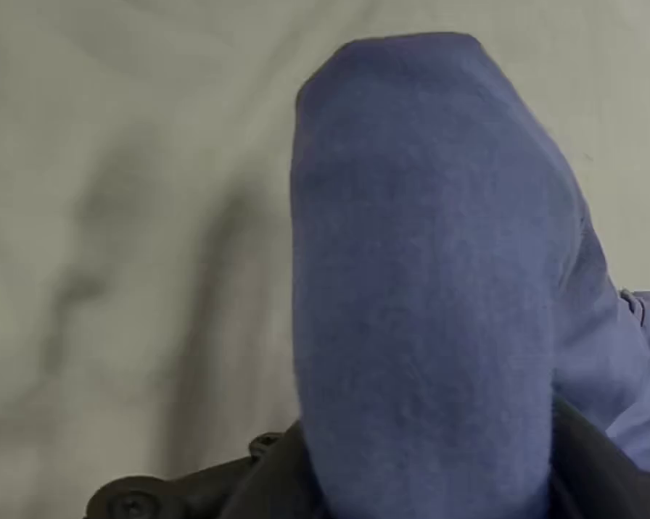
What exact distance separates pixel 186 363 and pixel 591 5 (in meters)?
0.52

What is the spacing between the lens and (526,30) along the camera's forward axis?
254mm

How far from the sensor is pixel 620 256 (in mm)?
260

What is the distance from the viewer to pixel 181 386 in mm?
134

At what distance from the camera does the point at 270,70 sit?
160 mm

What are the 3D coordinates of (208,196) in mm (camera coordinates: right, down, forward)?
(-42, -21, 146)

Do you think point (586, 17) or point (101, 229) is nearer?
point (101, 229)

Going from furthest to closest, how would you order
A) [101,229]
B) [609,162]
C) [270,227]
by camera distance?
[609,162]
[270,227]
[101,229]

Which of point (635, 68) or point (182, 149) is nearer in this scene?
point (182, 149)

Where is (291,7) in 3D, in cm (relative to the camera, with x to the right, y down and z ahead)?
(-2.2, -11.2, 16.7)

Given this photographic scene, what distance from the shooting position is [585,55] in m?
0.30

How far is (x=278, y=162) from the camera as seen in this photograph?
0.519ft

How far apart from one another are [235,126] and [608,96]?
35.4 cm

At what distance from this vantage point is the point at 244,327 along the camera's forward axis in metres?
0.15

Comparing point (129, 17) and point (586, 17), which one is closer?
point (129, 17)

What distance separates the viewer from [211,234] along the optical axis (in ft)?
0.47

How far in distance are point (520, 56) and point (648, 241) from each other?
0.690 feet

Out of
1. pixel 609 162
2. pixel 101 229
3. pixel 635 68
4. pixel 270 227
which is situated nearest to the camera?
pixel 101 229

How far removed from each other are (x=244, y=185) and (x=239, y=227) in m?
0.02

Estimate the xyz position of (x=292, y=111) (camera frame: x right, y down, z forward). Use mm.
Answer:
(-15, -59, 163)

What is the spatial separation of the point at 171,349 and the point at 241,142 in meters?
0.08

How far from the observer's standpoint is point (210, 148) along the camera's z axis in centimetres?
14.7

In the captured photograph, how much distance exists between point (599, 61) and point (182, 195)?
0.40 metres
